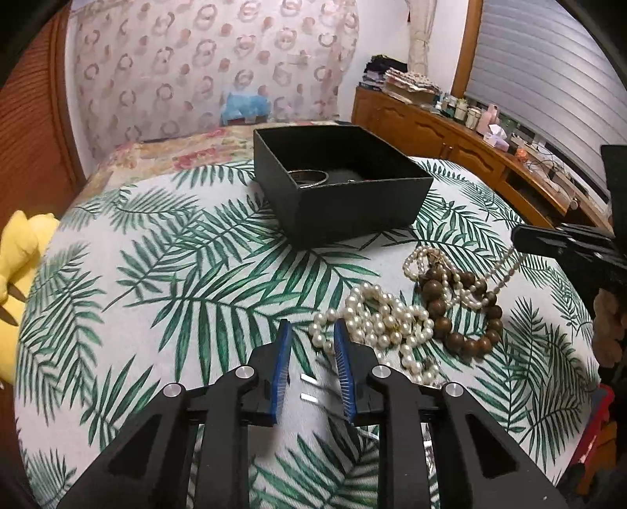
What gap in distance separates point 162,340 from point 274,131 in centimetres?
21.3

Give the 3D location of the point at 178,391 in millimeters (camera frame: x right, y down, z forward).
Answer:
(-43, 40, 61)

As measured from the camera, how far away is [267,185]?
20.4 centimetres

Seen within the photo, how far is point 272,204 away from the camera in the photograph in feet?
0.67

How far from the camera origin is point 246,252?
0.18 metres

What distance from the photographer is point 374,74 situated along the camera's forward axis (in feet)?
5.03

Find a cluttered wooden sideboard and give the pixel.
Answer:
[450, 133]

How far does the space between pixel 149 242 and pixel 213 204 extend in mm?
73

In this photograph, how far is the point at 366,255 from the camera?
0.19m

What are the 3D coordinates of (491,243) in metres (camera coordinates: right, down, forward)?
(0.216, -0.028, 0.233)

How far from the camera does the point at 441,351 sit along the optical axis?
142 mm

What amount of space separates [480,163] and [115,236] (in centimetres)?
147.0

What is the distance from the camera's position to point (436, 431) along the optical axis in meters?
0.06

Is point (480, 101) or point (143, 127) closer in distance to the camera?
point (480, 101)

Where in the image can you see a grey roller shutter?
[548, 70]

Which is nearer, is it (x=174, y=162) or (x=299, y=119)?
(x=174, y=162)

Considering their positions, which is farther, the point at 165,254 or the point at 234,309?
the point at 165,254

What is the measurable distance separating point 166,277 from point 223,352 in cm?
7.6

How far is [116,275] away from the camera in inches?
5.81
